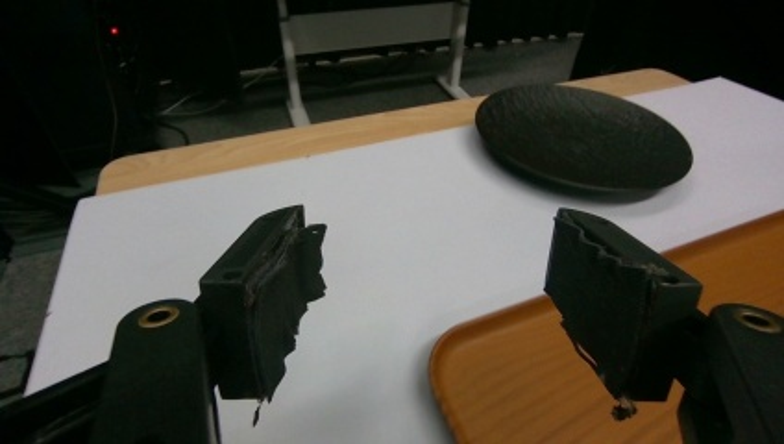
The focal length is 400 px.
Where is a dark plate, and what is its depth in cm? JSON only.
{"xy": [583, 137], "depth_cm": 42.1}
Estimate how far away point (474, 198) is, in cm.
35.6
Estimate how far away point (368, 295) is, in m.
0.276
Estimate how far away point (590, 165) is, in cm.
38.5
